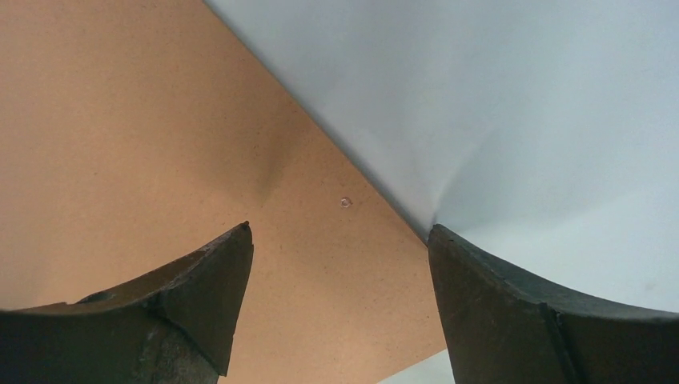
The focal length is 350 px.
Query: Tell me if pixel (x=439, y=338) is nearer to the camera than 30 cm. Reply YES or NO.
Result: YES
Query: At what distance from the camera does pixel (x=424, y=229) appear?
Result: 15.2 cm
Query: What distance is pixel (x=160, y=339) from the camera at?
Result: 7.4 cm
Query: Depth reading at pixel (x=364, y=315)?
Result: 17.4 cm
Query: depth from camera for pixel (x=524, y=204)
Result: 13.1 cm
